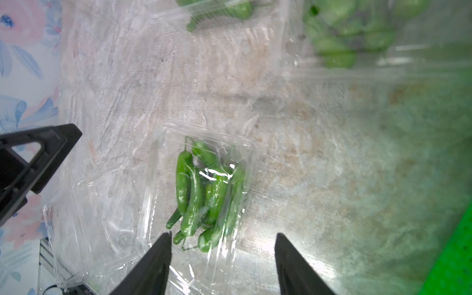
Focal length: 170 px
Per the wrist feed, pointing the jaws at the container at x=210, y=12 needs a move up.
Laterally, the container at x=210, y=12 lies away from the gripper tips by 25 mm left.
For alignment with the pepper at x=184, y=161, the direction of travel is left.
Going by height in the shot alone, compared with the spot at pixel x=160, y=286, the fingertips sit higher.
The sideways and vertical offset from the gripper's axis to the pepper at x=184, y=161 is 59 mm left and 25 mm down.
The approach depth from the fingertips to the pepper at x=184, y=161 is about 125 mm.
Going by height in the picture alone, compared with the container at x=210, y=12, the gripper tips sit lower.
